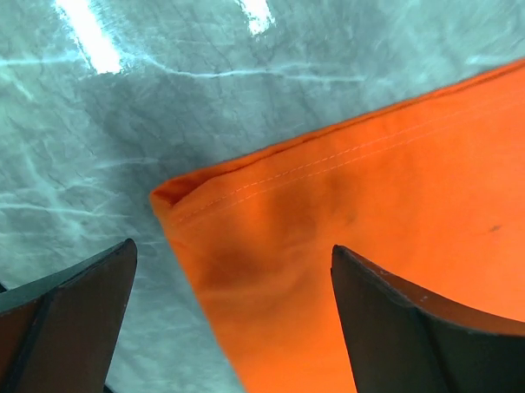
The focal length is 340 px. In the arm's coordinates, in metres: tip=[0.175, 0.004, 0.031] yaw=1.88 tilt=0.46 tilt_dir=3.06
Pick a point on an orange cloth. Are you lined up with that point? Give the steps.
Orange cloth: at (414, 184)
Going straight down, the gripper lands at: (225, 222)
Gap right in the picture ≈ 0.100 m
Gap up in the picture ≈ 0.016 m
Picture right, in the arm's axes = (cos(yaw), sin(yaw)) = (cos(1.88), sin(1.88)) = (-0.304, 0.953)
Picture up, in the arm's axes = (-sin(yaw), cos(yaw)) = (-0.953, -0.304)
Move = gap right · picture right + gap up · picture up = 0.100 · (-0.304, 0.953) + 0.016 · (-0.953, -0.304) = (-0.046, 0.090) m
Target = tip + move = (0.175, 0.004) + (-0.046, 0.090) = (0.129, 0.094) m
Length of the move = √((-0.046)² + 0.090²) = 0.101 m
Lined up (within 0.02 m)? 0.101 ≥ 0.02, so no
